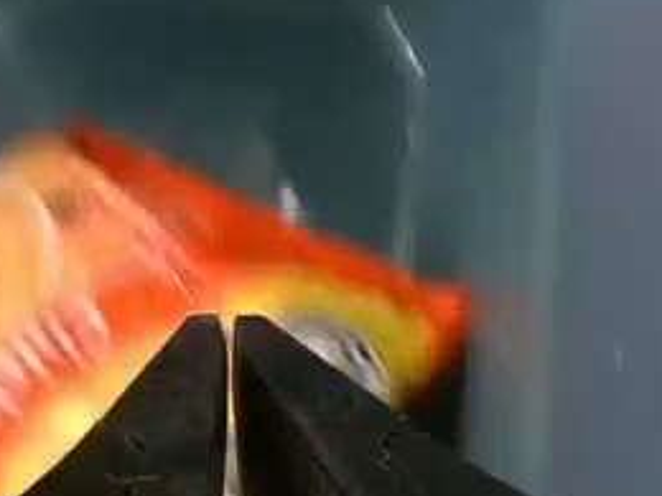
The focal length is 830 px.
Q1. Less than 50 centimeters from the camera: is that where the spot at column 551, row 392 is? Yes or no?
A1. yes

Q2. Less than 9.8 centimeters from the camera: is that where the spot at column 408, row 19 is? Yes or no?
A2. no

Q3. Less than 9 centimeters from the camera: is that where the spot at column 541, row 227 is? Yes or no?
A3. no

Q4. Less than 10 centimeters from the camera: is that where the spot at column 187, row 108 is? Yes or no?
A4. no

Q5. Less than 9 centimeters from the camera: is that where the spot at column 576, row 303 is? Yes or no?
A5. no

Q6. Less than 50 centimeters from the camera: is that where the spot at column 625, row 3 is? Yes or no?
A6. yes

